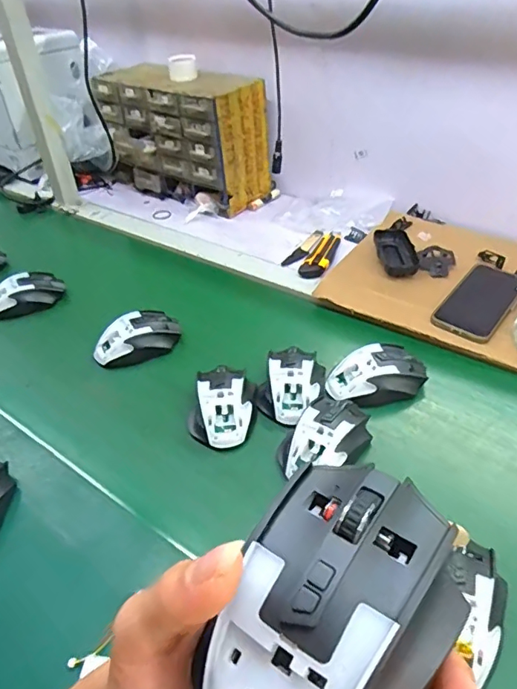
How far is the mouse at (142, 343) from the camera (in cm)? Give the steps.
Edge pixels: (92, 356), (179, 325)
Actual span across the view ~ 12.4 cm
Span in the image = sqrt((179 - 92)**2 + (356 - 325)**2) = 92 px
Focal length ~ 510 px
Depth = focal length * actual span / span in the image = 510 * 12.4 / 92 = 68.7 cm
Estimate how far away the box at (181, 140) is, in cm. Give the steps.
Edge pixels: (96, 102), (266, 102)
Actual span across the view ~ 34.2 cm
Span in the image = 266 - 96 = 170 px
Depth = focal length * actual span / span in the image = 510 * 34.2 / 170 = 102.6 cm
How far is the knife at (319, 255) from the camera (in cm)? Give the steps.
Edge pixels: (339, 234), (304, 279)
Actual span across the view ~ 9.3 cm
Span in the image = sqrt((339 - 304)**2 + (279 - 234)**2) = 57 px
Depth = focal length * actual span / span in the image = 510 * 9.3 / 57 = 83.2 cm
